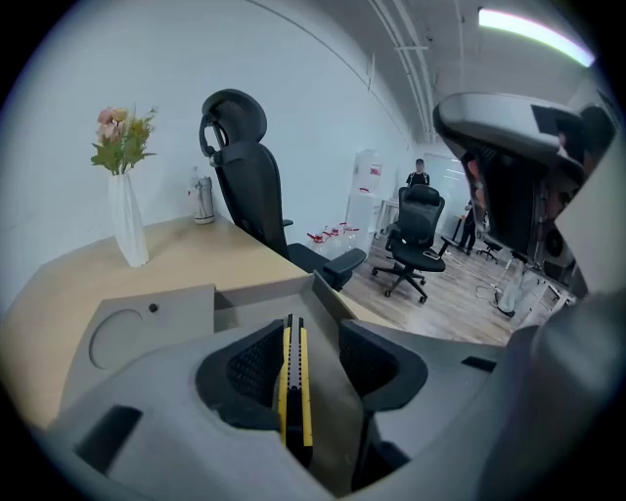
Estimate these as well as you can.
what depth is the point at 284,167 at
Close to 87.5 cm.

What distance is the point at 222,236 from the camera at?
It's about 41.2 cm away.

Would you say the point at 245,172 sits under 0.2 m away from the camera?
No

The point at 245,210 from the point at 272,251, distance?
Close to 22.9 cm.

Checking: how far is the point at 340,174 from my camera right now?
It's about 131.8 cm away.

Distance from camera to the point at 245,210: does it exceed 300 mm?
Yes

